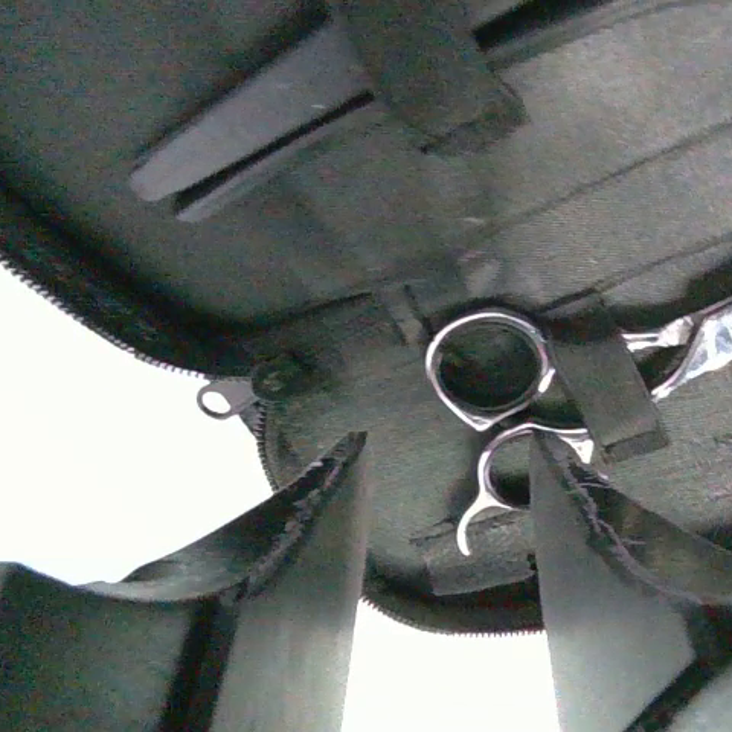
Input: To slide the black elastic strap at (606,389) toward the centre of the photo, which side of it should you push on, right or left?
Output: right
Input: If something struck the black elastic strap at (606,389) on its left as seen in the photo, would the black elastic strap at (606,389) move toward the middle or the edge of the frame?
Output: the edge
